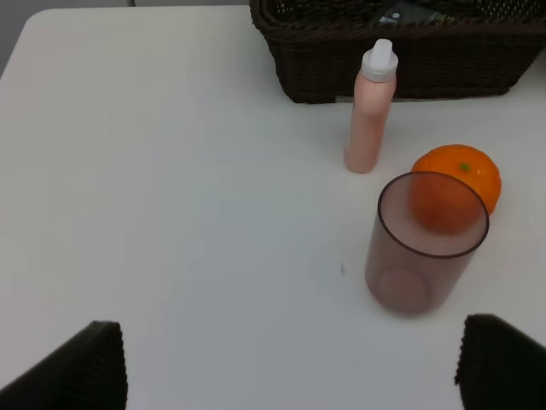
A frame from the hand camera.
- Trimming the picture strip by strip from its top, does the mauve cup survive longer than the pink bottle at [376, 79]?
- Yes
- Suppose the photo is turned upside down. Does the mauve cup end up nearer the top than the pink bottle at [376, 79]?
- Yes
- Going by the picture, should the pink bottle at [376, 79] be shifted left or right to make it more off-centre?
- Right
